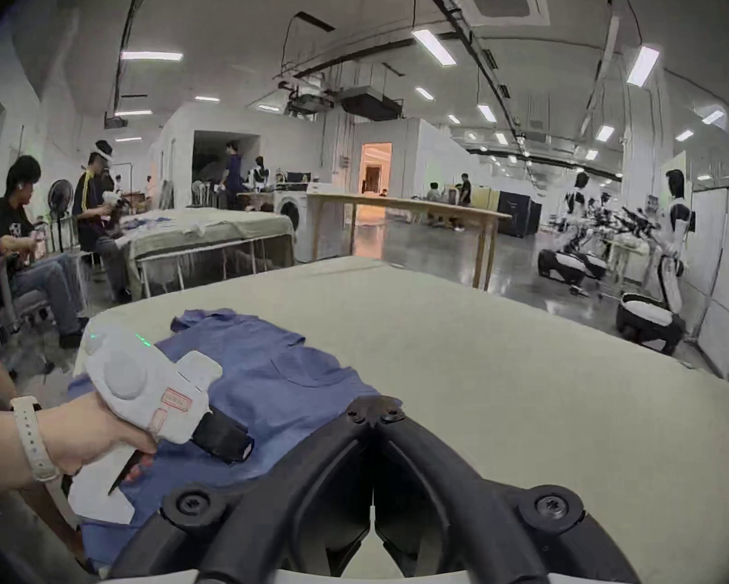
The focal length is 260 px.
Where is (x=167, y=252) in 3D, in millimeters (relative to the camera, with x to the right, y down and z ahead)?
(-1121, -218, 1198)

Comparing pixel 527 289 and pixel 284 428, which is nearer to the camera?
pixel 284 428

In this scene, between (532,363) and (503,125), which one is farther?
(503,125)

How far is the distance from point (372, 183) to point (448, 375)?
26.917ft

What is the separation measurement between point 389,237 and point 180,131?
5.72 meters

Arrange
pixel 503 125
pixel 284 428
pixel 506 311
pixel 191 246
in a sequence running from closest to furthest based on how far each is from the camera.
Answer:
1. pixel 284 428
2. pixel 506 311
3. pixel 191 246
4. pixel 503 125

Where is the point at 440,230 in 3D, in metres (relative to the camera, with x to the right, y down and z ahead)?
(1.968, -1.598, 6.413)

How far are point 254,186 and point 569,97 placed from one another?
8.99 m

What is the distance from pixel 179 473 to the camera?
0.21 m

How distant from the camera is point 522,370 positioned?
45.8cm

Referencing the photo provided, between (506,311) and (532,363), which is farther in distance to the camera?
(506,311)

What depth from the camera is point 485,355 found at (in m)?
0.51

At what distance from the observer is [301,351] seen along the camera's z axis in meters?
0.46

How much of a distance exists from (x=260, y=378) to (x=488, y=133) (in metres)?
9.42

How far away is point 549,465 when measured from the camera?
242 millimetres

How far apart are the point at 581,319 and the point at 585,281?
6.189 ft

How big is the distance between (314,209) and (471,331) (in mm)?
2213

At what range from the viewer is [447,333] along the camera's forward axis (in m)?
0.60

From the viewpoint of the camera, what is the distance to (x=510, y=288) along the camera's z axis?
2506 mm

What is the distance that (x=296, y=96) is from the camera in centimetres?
577.8

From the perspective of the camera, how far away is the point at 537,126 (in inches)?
239.38

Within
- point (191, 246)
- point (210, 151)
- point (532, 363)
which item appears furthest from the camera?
point (210, 151)

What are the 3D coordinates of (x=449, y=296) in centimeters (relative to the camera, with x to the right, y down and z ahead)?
(28.3, 1.5, 83.4)
